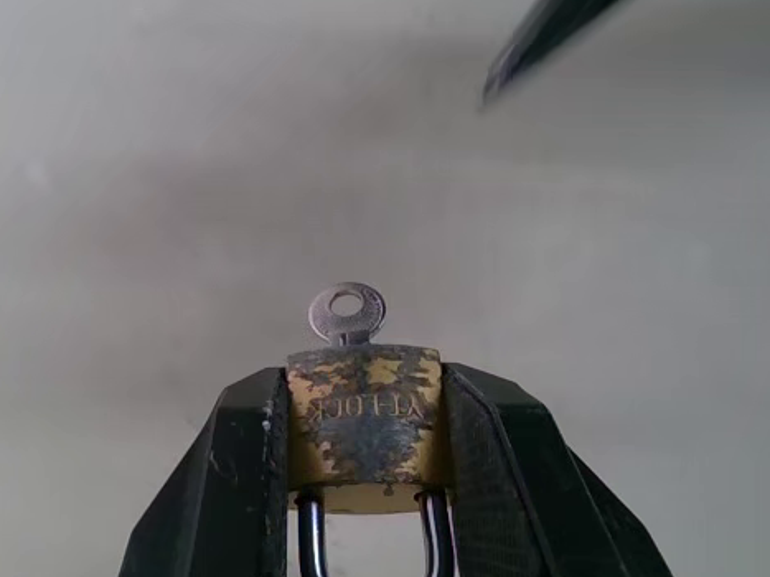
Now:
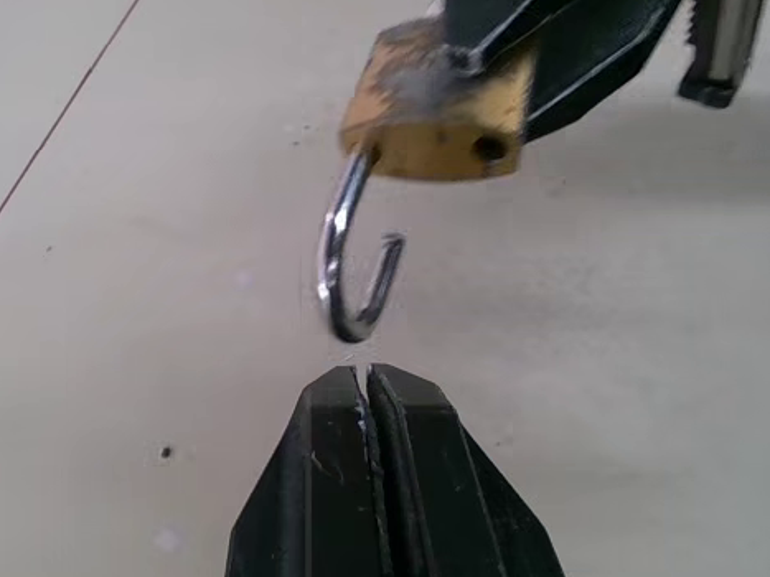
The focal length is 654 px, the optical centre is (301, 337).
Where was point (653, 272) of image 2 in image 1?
[549, 170]
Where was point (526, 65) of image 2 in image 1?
moved
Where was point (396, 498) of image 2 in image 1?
on the gripper
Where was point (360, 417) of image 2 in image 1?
on the gripper
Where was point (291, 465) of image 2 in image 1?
on the gripper
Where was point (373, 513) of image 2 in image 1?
on the gripper
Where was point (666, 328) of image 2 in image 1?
[550, 236]
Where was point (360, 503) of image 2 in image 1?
on the gripper
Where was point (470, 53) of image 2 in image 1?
moved
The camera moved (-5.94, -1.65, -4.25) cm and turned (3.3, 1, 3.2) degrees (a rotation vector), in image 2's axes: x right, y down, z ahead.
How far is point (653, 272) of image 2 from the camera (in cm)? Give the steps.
In image 1: (549, 170)
Lens distortion: small
With the camera's turn undone = (549, 170) rotated by (-3.3, -1, -3.2) degrees = (524, 198)
Disparity in x = 524 - 653 = -129 px
Pixels from centre = 524 - 301 = 223 px
Depth = (focal length · move right - pixels from centre · move ahead) / disparity = (654 · (-5.94) - 223 · (-4.25)) / (-129) = (-3884.76 - (-947.75)) / (-129) = -2937.01 / (-129) = 22.8 cm
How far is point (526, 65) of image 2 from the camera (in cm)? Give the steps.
In image 1: it moved, so can't triangulate
Depth by eye ≈ 9.3 cm
